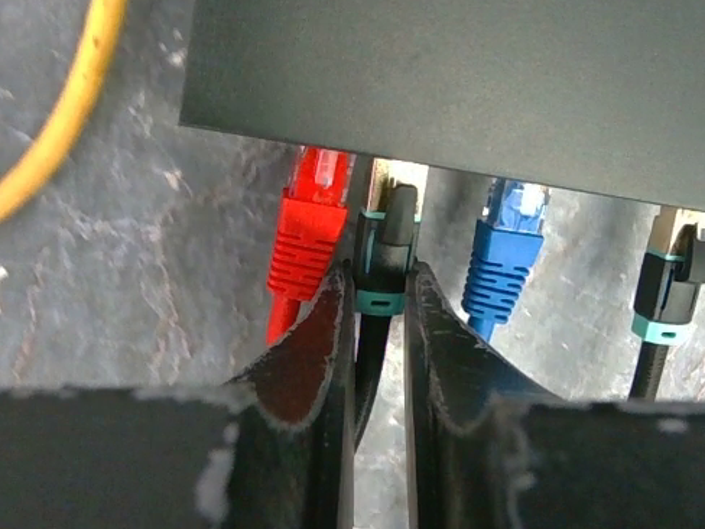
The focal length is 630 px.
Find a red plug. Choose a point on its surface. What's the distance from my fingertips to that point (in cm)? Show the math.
Where the fingertips would meet: pixel (382, 275), depth ≈ 14.9 cm
Red plug: pixel (315, 194), depth ≈ 12.5 cm
Forward = object depth - fingertip depth = 12.5 - 14.9 = -2.4 cm
Right of the fingertips ≈ -1.3 cm
Down from the fingertips ≈ -1.9 cm
Distance = √(forward² + right² + down²) = √((-2.4)² + (-1.3)² + (-1.9)²) = 3.3 cm
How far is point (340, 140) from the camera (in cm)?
11.1
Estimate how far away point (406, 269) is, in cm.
13.1
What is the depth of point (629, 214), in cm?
16.5
